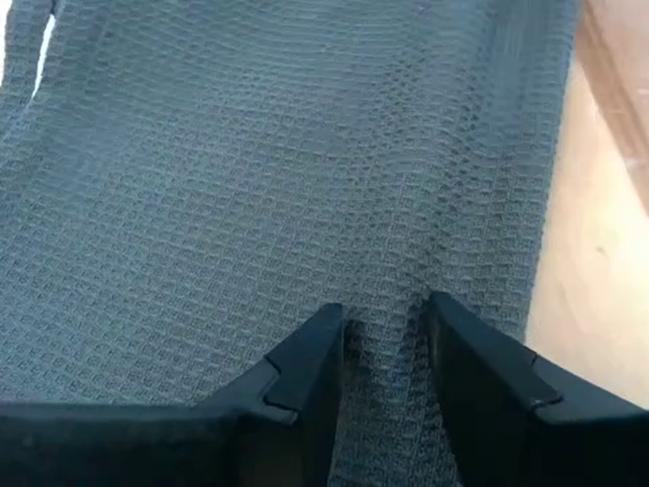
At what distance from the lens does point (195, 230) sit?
126 mm

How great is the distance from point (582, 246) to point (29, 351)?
5.88 inches

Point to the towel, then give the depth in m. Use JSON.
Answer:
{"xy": [384, 305], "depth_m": 0.107}

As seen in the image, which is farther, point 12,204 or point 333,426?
point 12,204

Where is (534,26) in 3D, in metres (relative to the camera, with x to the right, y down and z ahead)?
(0.064, -0.066, 0.130)

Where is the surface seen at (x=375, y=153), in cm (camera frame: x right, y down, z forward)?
(1.4, -2.5, 12.3)

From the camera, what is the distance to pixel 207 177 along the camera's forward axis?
13.1 centimetres

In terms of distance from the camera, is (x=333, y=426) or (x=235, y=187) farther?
(x=235, y=187)

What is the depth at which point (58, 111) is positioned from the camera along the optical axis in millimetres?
150

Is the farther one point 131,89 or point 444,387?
point 131,89

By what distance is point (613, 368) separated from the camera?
0.099 m

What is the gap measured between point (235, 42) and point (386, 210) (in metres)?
0.081

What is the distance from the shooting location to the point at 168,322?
0.386ft

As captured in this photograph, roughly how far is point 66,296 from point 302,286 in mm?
67

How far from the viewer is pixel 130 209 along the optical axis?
0.431ft

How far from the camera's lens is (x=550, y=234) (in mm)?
111

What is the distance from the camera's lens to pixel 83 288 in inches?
4.94

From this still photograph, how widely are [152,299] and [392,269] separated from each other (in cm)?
6.5
